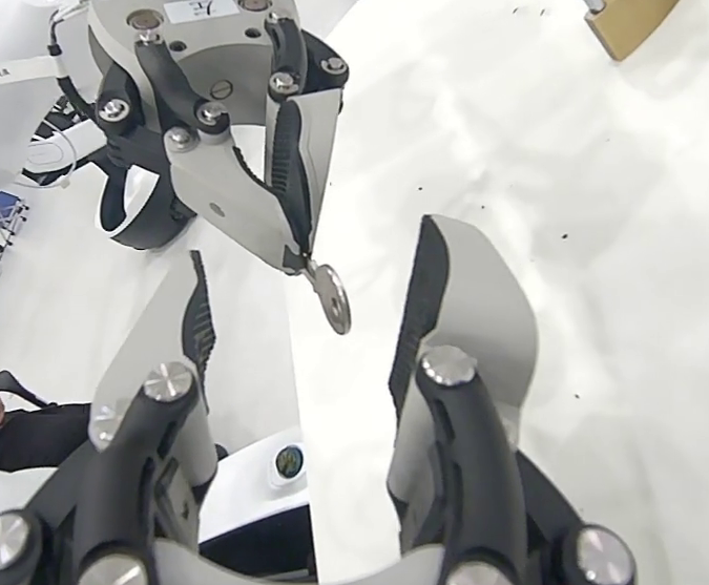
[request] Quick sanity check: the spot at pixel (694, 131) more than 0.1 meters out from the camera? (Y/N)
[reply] Y
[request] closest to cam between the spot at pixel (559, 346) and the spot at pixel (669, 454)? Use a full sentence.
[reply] In the depth comparison of the spot at pixel (559, 346) and the spot at pixel (669, 454), the closer one is the spot at pixel (669, 454).
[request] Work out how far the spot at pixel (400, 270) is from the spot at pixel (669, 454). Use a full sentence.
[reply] A string stretched from the spot at pixel (400, 270) to the spot at pixel (669, 454) would measure 0.161 meters.
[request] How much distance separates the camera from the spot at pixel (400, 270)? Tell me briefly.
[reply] The spot at pixel (400, 270) sits 0.309 meters from the camera.
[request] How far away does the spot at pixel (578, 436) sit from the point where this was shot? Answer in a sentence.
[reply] The camera's distance to the spot at pixel (578, 436) comes out to 0.210 meters.
